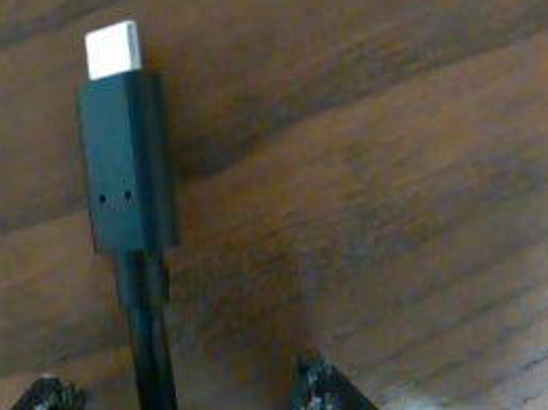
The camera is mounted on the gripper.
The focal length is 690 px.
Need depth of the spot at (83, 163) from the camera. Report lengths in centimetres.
9.4 cm.
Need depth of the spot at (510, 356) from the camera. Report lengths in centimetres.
10.1 cm.
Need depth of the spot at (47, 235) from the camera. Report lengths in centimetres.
9.6 cm.
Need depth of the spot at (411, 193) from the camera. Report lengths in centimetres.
9.7 cm.
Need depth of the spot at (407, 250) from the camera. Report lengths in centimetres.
9.8 cm.
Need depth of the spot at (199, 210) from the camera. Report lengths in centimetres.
9.6 cm.
